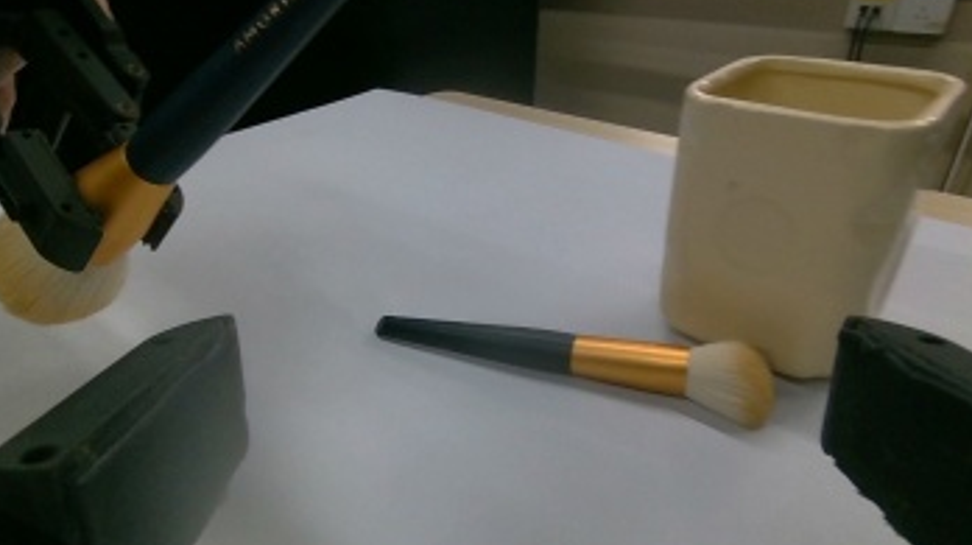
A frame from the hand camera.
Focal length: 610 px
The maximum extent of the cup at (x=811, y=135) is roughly 13.3 cm.
